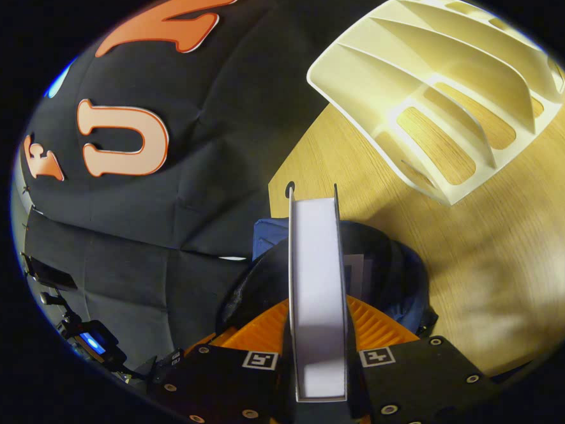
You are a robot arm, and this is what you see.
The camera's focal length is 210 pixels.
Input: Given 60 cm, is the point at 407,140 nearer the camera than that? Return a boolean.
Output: true
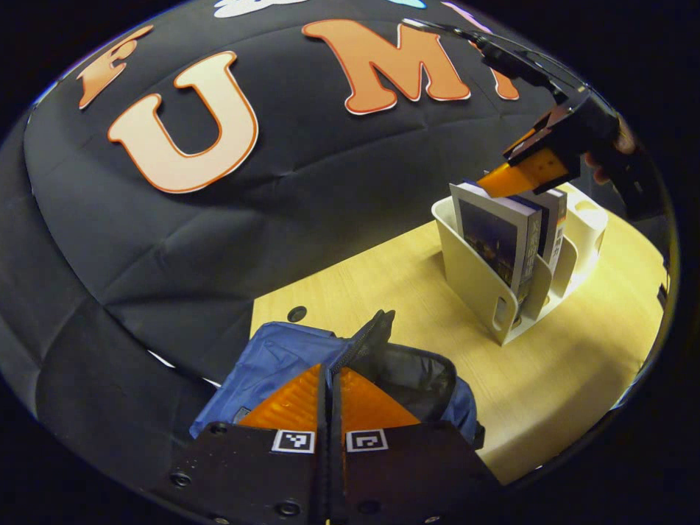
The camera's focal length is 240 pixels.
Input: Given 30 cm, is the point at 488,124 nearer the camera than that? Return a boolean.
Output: false
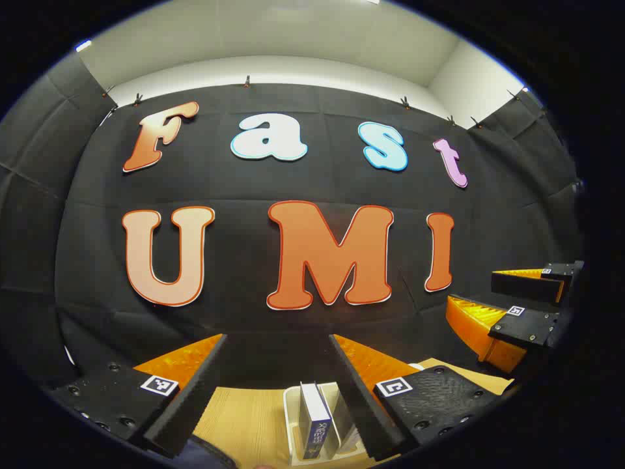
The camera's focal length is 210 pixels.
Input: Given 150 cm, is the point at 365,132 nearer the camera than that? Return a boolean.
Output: true
